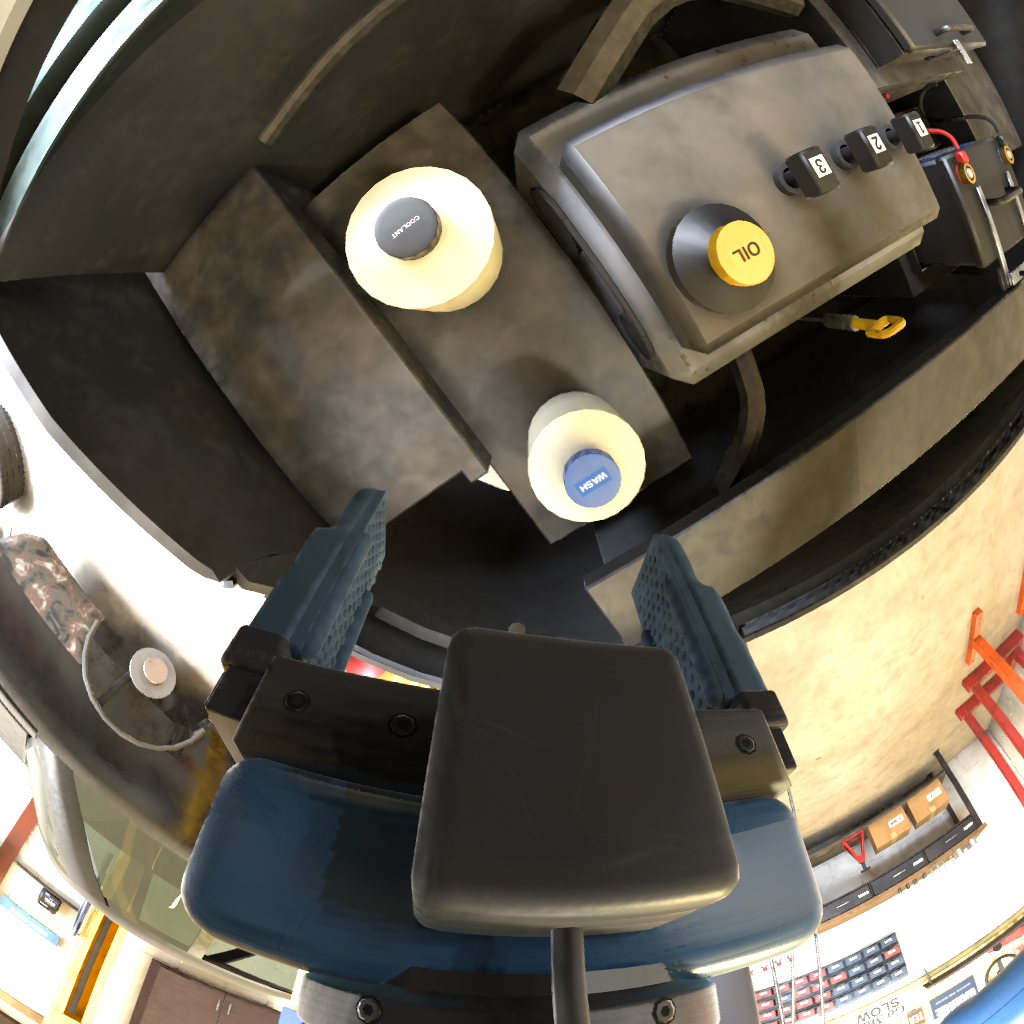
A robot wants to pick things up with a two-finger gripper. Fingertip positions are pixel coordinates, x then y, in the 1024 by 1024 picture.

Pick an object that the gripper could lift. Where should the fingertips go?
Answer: [[842, 125], [876, 178]]

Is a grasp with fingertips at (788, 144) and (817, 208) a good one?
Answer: Yes

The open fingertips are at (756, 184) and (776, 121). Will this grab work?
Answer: No

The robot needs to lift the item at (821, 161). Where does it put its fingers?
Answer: [[785, 139], [821, 212]]

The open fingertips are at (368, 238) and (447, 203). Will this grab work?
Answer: Yes

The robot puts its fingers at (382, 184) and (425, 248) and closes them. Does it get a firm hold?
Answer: No

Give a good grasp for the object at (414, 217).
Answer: [[370, 236], [458, 232]]

